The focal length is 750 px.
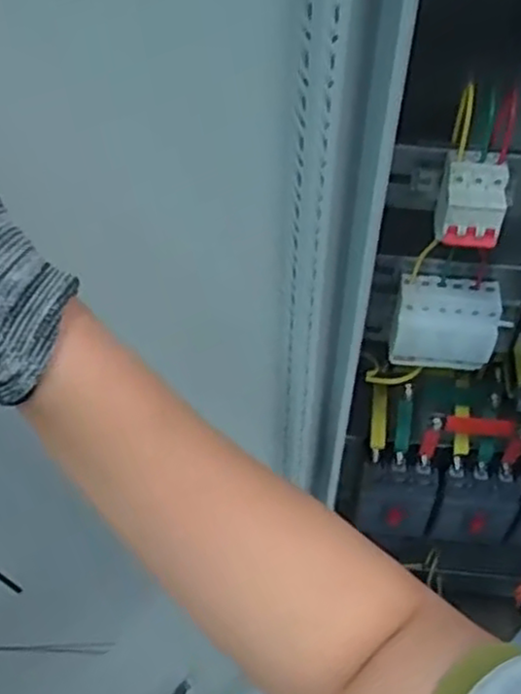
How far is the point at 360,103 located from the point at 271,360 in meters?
0.204

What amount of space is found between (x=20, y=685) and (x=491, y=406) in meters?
0.674

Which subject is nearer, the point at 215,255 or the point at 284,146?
the point at 284,146

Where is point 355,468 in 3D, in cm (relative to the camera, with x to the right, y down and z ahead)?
(13.1, 16.8, 101.4)

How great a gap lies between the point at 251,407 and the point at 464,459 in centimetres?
48.1

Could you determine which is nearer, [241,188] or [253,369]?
[241,188]

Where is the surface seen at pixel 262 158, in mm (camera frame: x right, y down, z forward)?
(2, -117, 492)

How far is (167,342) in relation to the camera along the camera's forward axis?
23.87 inches

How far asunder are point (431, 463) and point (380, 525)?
11.5cm

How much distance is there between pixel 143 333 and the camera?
0.603 metres

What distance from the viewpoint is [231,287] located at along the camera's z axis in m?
0.565

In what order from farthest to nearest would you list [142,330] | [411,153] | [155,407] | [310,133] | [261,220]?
[411,153]
[142,330]
[261,220]
[310,133]
[155,407]

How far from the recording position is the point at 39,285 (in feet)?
0.881

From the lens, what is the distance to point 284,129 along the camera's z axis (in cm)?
47.3

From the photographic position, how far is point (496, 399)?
0.979 m

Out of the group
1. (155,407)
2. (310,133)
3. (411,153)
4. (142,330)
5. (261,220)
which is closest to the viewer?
(155,407)

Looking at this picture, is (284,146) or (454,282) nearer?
(284,146)

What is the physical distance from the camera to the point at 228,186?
1.689ft

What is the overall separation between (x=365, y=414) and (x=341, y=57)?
62.5cm

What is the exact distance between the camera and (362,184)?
0.540m

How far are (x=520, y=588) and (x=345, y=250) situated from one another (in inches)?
35.33

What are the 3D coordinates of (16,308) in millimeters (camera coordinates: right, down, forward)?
(-83, -12, 261)

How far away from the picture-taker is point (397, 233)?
2.746ft
